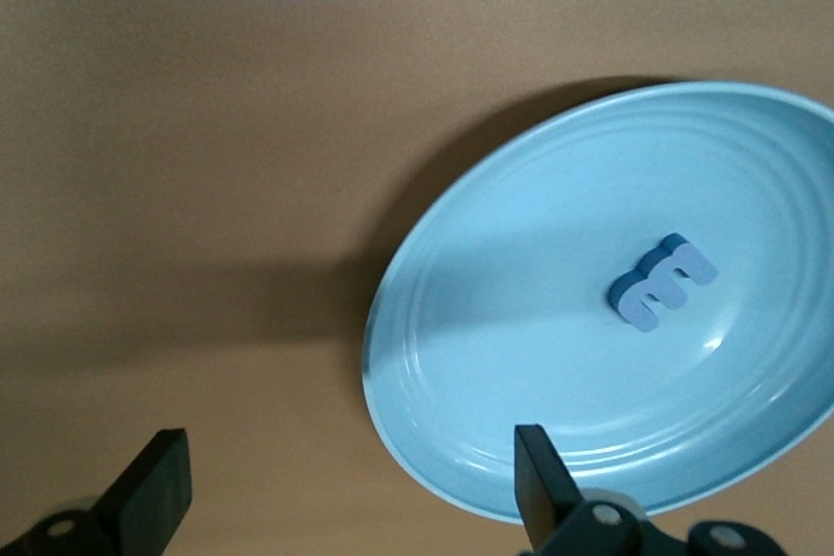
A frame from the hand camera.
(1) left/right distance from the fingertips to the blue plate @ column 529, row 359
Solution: 6.8 cm to the right
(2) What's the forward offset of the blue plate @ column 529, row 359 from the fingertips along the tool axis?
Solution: 5.8 cm
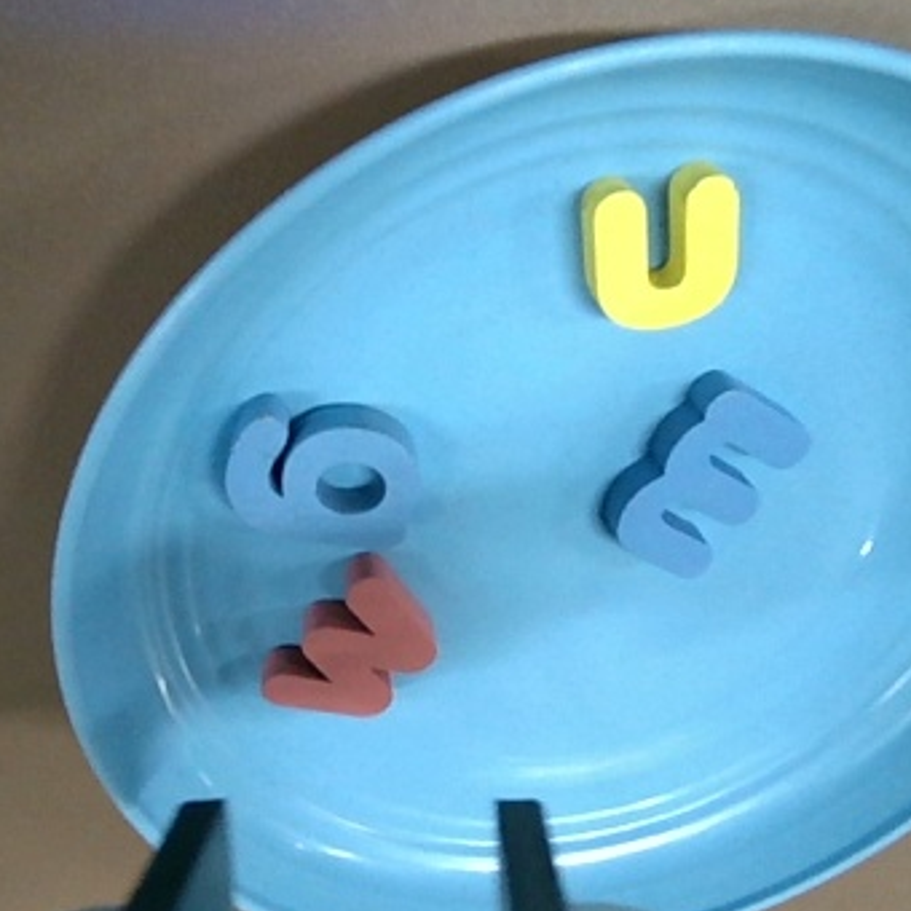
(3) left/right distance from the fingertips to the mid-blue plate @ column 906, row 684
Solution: 11.3 cm to the right
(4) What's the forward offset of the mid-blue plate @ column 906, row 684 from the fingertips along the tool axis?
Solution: 5.6 cm
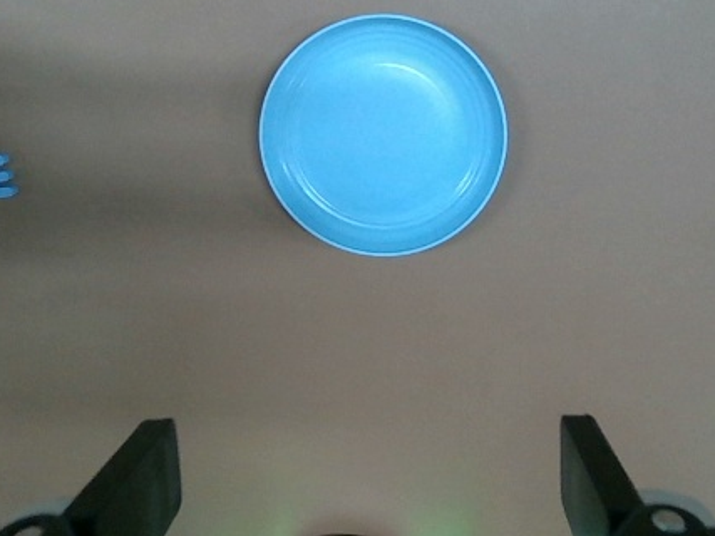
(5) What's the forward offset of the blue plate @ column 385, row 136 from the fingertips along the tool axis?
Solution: 38.0 cm
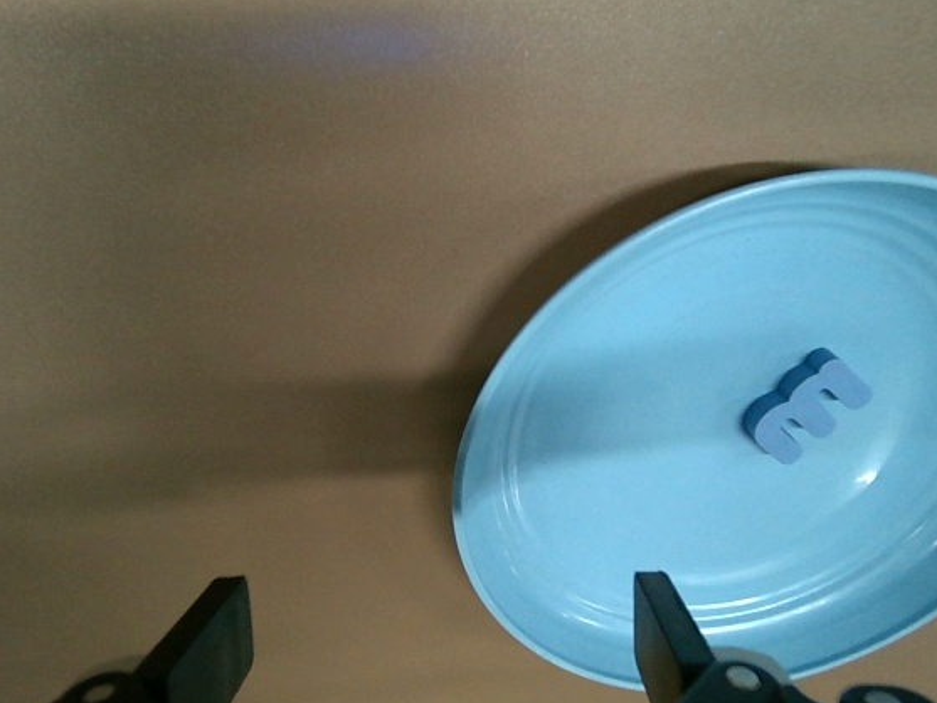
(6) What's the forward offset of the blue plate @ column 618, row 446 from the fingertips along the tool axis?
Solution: 5.0 cm
